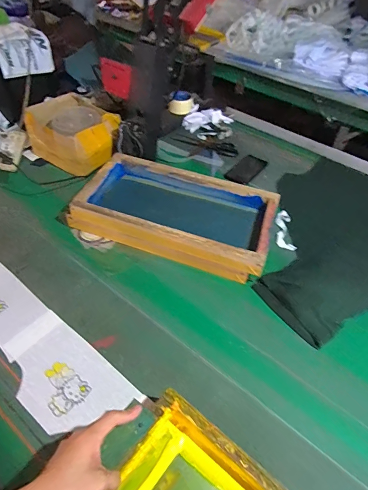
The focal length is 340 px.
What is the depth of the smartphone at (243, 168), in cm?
107.4
